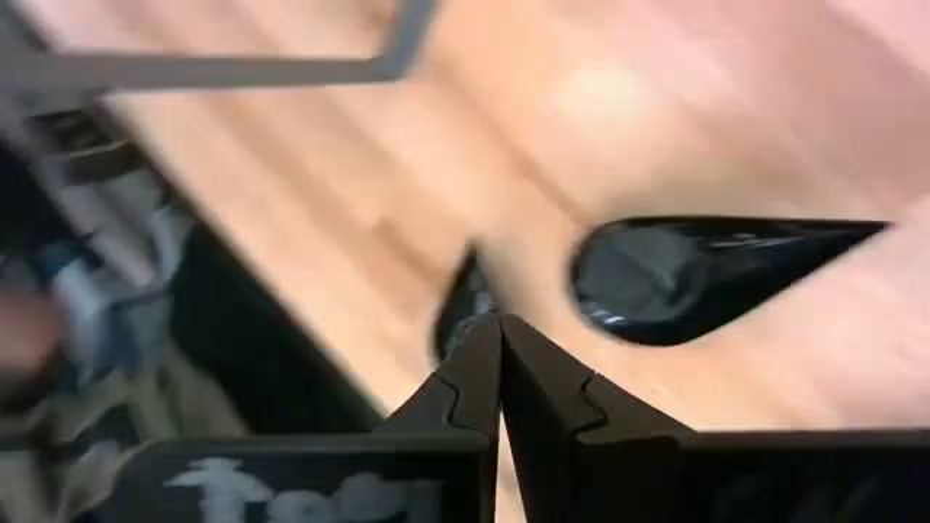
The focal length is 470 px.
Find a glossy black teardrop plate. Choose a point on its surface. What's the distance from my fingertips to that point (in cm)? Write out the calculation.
Where the fingertips would meet: at (508, 339), depth ≈ 10.9 cm
Glossy black teardrop plate: at (673, 275), depth ≈ 15.6 cm
Forward = object depth - fingertip depth = 15.6 - 10.9 = 4.7 cm
Right of the fingertips ≈ 5.9 cm
Down from the fingertips ≈ -1.3 cm
Distance = sqrt(forward^2 + right^2 + down^2) = sqrt(4.7^2 + 5.9^2 + (-1.3)^2) = 7.7 cm
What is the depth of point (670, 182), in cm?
15.8
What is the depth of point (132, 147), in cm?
31.8
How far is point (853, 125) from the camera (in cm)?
12.8
